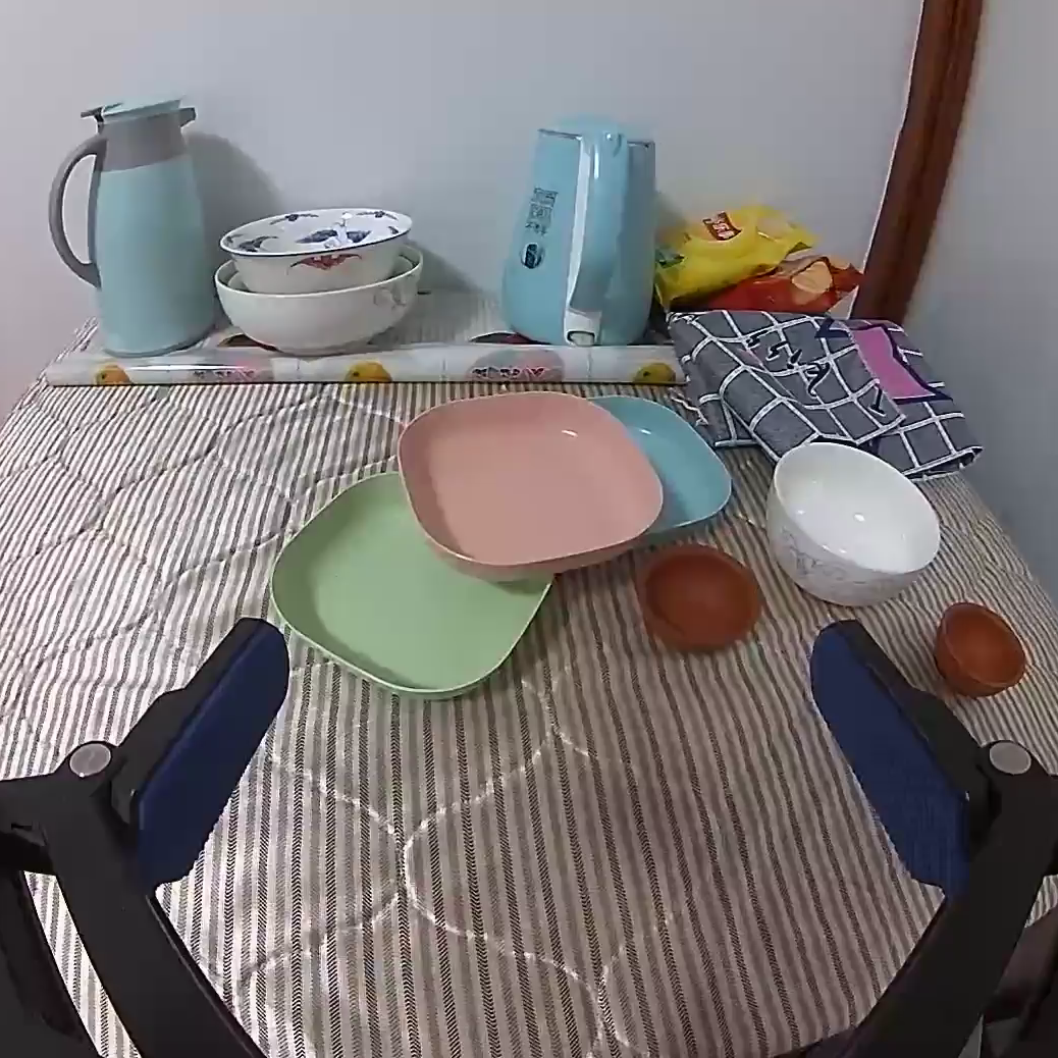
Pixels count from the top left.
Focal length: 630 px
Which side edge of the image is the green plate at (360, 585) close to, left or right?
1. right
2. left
2.
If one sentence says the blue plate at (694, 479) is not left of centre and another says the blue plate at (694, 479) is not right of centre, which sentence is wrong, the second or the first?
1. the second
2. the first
1.
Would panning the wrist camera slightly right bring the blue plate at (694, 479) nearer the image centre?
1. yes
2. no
1.
